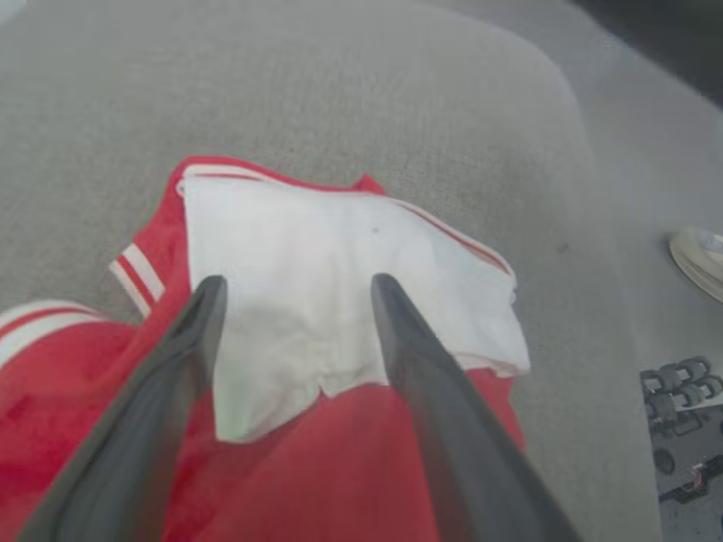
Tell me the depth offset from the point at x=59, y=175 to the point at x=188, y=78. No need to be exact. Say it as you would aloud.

Six centimetres.

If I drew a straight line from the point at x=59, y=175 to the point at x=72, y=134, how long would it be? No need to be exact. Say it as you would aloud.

Four centimetres.

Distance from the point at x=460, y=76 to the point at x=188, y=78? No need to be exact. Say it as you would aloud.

Twenty-three centimetres.

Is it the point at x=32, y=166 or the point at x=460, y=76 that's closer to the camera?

The point at x=32, y=166.

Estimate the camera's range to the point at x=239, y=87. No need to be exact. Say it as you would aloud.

Twenty-five centimetres.

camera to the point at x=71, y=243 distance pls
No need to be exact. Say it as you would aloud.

Sixteen centimetres.

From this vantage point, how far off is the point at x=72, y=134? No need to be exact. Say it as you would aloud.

Twenty centimetres.

